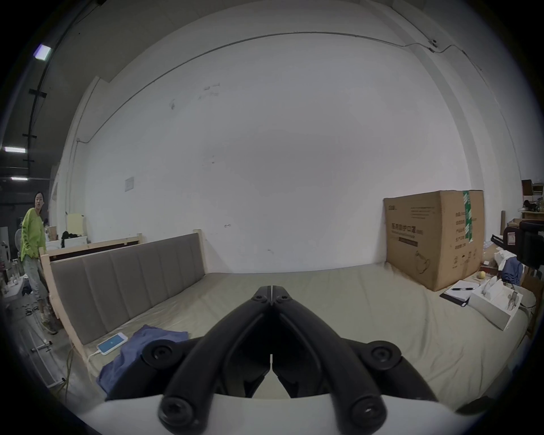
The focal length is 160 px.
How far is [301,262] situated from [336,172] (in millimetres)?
730

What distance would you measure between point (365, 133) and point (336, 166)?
0.424 meters

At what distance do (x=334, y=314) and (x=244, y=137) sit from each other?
1355mm

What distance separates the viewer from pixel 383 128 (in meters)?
1.026

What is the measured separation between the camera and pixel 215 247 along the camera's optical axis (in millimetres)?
1290

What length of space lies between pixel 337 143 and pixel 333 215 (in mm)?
569

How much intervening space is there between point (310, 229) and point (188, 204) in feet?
3.514

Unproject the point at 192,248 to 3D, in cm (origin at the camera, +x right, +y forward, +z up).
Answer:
(-61.5, 113.6, -23.5)

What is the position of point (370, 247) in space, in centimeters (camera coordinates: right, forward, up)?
(76.1, 109.3, -22.5)

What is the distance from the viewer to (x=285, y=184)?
1.182 m

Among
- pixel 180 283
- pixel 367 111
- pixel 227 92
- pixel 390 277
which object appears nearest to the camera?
pixel 390 277

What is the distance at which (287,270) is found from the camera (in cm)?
120.3

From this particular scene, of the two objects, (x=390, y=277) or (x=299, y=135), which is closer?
(x=390, y=277)

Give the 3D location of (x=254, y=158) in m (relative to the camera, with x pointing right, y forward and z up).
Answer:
(-0.145, 1.212, 0.473)

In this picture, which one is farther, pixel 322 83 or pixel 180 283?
pixel 322 83

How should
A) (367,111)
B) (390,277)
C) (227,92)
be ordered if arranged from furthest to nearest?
(227,92)
(367,111)
(390,277)

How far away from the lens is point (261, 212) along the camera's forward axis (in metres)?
1.219

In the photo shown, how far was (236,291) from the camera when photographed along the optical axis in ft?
2.942

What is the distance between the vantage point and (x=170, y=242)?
90.7 cm

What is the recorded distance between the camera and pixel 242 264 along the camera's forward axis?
1256 millimetres

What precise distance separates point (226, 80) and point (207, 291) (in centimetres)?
192.2

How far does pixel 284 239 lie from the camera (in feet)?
3.929
